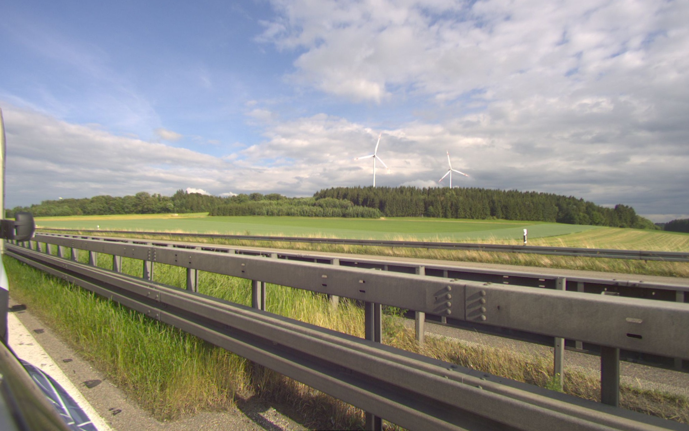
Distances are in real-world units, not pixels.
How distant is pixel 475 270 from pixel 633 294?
465 cm

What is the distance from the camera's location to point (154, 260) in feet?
14.2

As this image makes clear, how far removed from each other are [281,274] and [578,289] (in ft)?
26.9

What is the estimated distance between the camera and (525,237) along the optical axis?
14287 mm

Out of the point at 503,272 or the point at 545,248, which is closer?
the point at 503,272

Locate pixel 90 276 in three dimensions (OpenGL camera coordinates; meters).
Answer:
(-3.70, -0.89, -5.33)

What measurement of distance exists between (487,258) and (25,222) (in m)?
14.7

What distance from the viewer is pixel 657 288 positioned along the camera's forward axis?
28.0 feet

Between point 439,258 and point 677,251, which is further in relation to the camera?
point 439,258

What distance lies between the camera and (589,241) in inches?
534

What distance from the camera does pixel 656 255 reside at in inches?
461

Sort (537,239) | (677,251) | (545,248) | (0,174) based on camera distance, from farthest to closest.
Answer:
(537,239) → (545,248) → (677,251) → (0,174)

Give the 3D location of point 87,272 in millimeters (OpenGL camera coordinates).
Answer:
(-3833, -856, -5440)

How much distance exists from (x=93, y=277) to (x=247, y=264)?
2244mm

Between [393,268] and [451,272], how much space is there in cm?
203

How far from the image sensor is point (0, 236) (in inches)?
161

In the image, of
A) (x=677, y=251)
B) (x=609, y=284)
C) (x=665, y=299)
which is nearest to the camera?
(x=665, y=299)

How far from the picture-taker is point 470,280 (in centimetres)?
1013

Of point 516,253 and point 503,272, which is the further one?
point 516,253

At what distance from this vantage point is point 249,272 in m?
12.2

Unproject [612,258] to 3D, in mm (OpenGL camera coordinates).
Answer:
(9746, -1541, -12759)

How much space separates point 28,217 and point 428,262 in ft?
42.2

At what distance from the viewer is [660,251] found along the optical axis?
1161 centimetres
